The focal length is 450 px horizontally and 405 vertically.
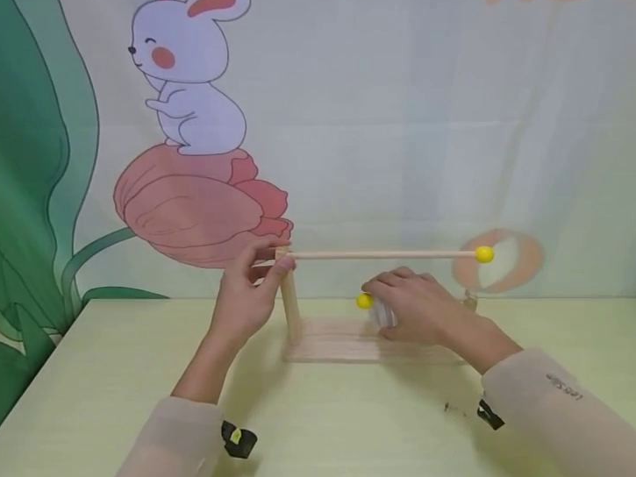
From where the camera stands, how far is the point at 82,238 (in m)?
0.723

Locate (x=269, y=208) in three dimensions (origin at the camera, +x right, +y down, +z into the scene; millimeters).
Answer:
(-66, -46, 657)

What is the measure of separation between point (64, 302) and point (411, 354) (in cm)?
55.7

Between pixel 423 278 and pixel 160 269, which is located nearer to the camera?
pixel 423 278

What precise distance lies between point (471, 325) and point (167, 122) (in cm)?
44.3

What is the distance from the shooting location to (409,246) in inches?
26.62

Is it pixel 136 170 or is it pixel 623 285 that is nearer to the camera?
pixel 136 170

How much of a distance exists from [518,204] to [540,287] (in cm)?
19.9

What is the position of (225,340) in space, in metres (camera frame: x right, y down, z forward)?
(-0.097, 0.122, 0.493)

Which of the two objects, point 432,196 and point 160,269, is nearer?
point 432,196

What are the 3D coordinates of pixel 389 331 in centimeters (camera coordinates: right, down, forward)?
(9.1, 13.2, 56.6)

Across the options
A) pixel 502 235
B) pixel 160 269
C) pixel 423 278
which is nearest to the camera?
pixel 423 278

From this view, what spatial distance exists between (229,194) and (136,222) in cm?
14.8

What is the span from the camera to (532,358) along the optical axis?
16.48 inches

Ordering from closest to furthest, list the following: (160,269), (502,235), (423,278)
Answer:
(423,278)
(502,235)
(160,269)

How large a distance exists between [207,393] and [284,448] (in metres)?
0.148

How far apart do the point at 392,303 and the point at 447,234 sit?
0.600 ft

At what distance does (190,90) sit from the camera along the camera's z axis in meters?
0.550

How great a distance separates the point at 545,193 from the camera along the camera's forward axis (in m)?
0.612

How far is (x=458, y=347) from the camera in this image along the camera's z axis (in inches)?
18.50

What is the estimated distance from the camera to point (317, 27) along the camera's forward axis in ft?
1.607

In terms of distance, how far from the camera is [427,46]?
496 millimetres

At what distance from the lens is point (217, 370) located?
0.482 metres
